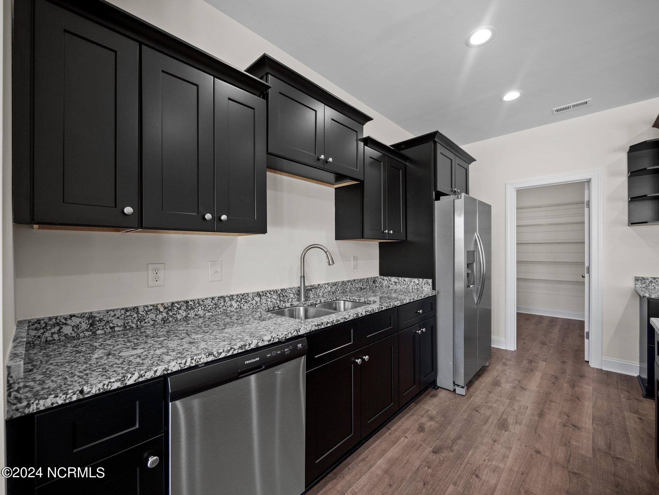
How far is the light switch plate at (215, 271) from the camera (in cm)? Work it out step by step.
Edge pixels: (215, 261), (215, 281)
Actual size ≈ 12.6 cm
Apparent size = 281 − 261 = 20 px
Focal length ≈ 270 px
Distance = focal length × actual size / apparent size = 270 × 12.6 / 20 = 170.1 cm
